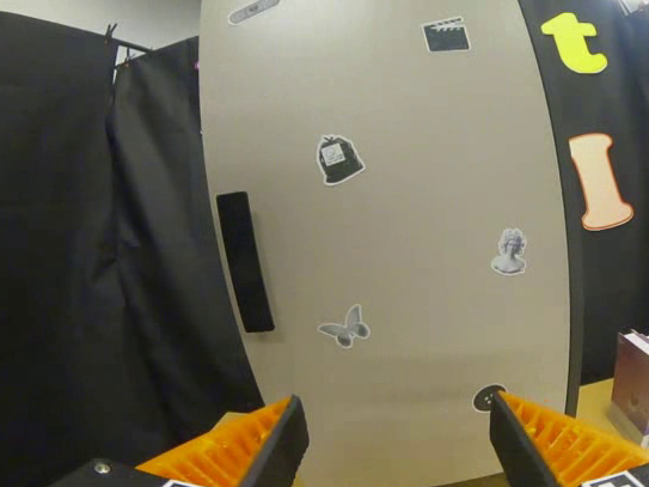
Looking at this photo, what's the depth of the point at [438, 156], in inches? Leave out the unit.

12.5

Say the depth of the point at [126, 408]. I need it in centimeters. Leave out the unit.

91.1

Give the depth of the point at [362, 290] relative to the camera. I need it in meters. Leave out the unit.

0.341

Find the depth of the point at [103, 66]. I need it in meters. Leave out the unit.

1.067

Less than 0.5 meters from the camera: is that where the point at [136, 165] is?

No.

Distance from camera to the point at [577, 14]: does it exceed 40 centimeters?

Yes.

